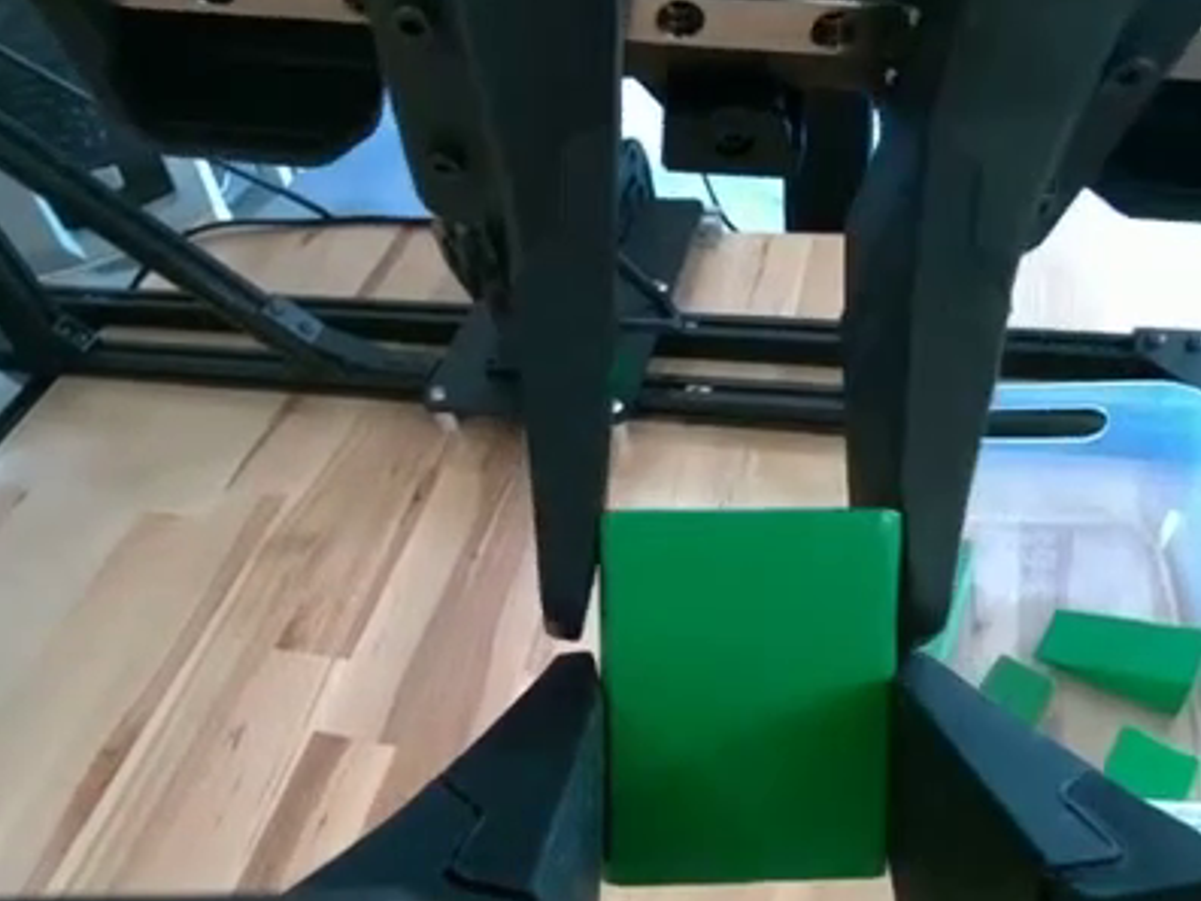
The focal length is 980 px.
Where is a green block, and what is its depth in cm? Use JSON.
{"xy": [747, 699], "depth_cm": 9.7}
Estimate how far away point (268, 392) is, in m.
0.63
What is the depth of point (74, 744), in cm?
47.6
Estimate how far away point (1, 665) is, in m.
0.52
